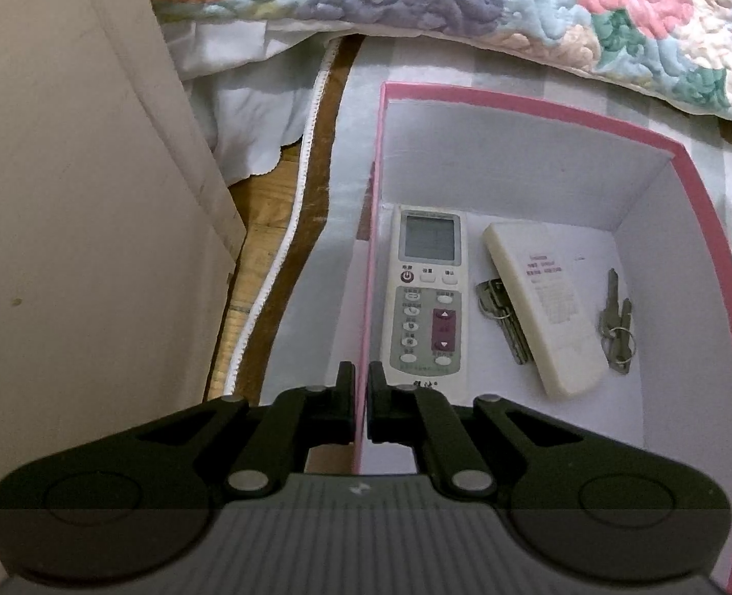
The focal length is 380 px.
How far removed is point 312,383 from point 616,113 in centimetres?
34.3

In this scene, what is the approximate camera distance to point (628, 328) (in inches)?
9.06

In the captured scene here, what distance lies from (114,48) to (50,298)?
0.09m

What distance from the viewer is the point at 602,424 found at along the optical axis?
0.677 feet

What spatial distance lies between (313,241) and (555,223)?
18.5 cm

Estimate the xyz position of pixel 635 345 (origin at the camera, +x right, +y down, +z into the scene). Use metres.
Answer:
(0.195, 0.037, 0.225)

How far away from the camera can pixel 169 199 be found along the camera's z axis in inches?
6.31

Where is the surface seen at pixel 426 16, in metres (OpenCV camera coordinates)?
(0.038, -0.167, 0.182)

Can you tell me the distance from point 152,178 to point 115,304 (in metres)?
0.06

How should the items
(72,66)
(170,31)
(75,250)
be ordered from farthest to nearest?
1. (170,31)
2. (75,250)
3. (72,66)

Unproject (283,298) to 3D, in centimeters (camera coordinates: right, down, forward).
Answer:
(-5.3, 0.1, 24.5)

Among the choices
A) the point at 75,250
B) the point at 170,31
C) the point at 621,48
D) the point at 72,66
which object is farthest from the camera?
the point at 621,48

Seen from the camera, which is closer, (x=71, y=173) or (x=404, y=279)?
(x=71, y=173)

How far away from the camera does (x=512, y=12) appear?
6.85 inches

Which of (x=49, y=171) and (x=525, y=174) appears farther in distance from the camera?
(x=525, y=174)

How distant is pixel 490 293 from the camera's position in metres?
0.24

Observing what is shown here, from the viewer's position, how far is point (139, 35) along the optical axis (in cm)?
10.6

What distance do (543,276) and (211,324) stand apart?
209mm

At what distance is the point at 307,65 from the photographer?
253mm

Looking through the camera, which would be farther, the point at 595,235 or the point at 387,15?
the point at 595,235

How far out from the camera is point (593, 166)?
0.21 metres

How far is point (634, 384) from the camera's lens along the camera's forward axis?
0.712 feet

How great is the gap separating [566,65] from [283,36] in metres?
0.21
